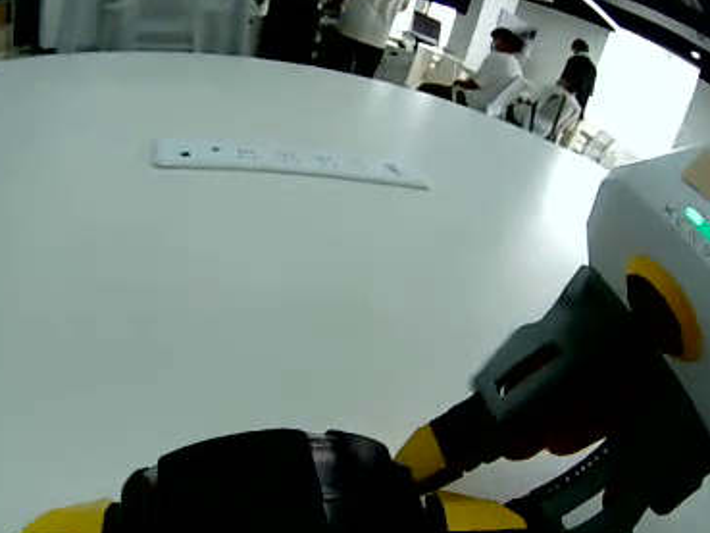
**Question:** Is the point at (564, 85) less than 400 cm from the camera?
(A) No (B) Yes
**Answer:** B

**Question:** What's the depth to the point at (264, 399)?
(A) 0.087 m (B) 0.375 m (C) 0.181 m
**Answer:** C

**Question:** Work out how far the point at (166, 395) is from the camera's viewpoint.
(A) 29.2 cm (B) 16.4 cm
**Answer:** B

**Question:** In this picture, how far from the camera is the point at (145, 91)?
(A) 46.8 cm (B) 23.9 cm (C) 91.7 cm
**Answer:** A

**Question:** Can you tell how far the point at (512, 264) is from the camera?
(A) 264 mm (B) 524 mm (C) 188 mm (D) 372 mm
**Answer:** D

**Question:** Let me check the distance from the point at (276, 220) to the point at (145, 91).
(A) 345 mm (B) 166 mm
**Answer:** A

